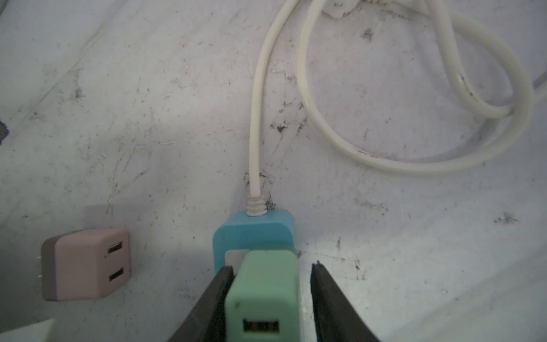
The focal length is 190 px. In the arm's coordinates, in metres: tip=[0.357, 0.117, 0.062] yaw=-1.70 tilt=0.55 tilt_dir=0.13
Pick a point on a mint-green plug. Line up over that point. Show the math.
Mint-green plug: at (263, 284)
Going straight down, the gripper lands at: (267, 275)
Offset right in the picture: about 0.003 m
Offset up in the picture: about 0.008 m (measured parallel to the ground, though from here the point appears below the landing spot)
Picture right, in the arm's axes = (cos(yaw), sin(yaw)) = (cos(-1.70), sin(-1.70)) = (-0.129, -0.992)
Picture up, in the arm's axes = (-sin(yaw), cos(yaw)) = (0.992, -0.129)
Move = offset right * picture right + offset up * picture up = 0.003 * (-0.129, -0.992) + 0.008 * (0.992, -0.129) = (0.008, -0.004) m
Goal = tip + move = (0.357, 0.117) + (0.008, -0.004) = (0.365, 0.113) m
Distance to move = sqrt(0.008^2 + (-0.004)^2) = 0.009 m
Already lined up (within 0.02 m)? 0.009 < 0.02, so yes
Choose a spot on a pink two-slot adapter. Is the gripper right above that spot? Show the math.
Pink two-slot adapter: at (88, 264)
Going straight down, the gripper lands at: (267, 275)
Offset right in the picture: about -0.126 m
Offset up in the picture: about -0.009 m (measured parallel to the ground, though from here the point appears above the landing spot)
Picture right, in the arm's axes = (cos(yaw), sin(yaw)) = (cos(-1.70), sin(-1.70)) = (-0.129, -0.992)
Picture up, in the arm's axes = (-sin(yaw), cos(yaw)) = (0.992, -0.129)
Move = offset right * picture right + offset up * picture up = -0.126 * (-0.129, -0.992) + (-0.009) * (0.992, -0.129) = (0.007, 0.126) m
Goal = tip + move = (0.357, 0.117) + (0.007, 0.126) = (0.364, 0.243) m
Distance to move = sqrt(0.007^2 + 0.126^2) = 0.126 m
Lined up (within 0.02 m)? 0.126 >= 0.02, so no
